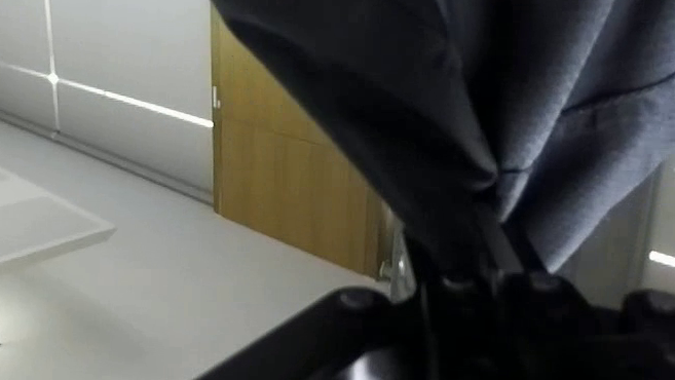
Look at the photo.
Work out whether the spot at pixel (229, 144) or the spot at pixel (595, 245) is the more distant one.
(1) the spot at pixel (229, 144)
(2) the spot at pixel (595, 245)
1
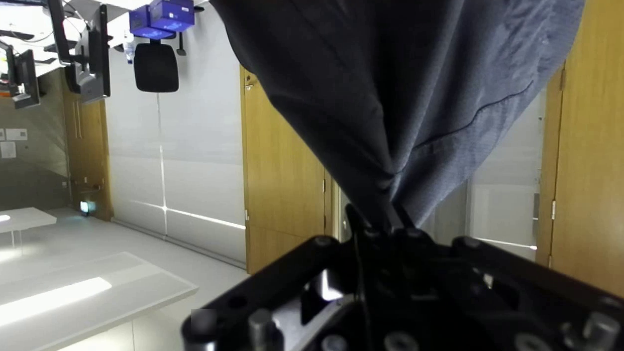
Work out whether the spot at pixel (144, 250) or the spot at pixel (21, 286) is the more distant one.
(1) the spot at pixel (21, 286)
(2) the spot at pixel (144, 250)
2
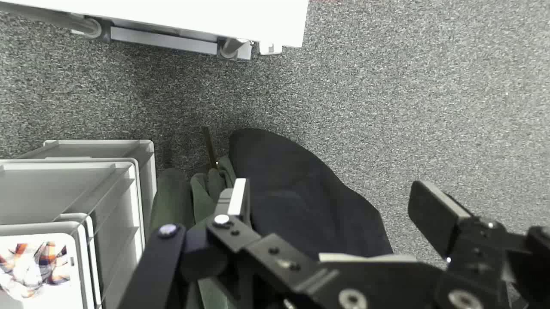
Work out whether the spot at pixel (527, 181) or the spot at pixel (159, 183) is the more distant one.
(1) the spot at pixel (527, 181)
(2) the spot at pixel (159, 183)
1
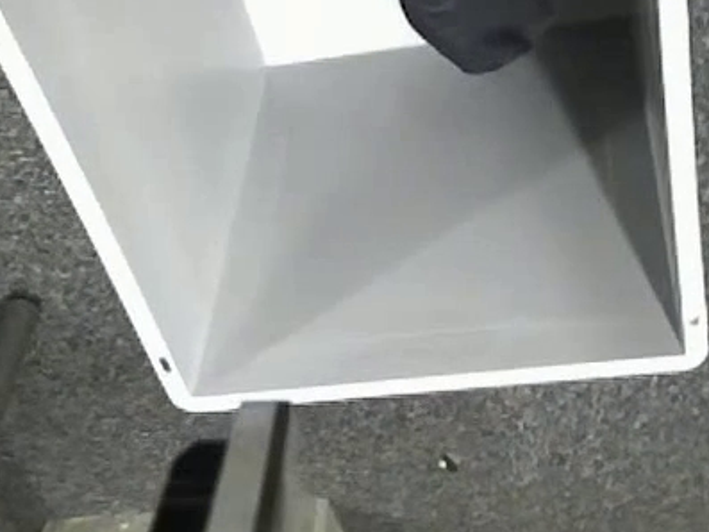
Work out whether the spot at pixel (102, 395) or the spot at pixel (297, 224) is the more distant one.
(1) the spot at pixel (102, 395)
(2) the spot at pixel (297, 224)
1
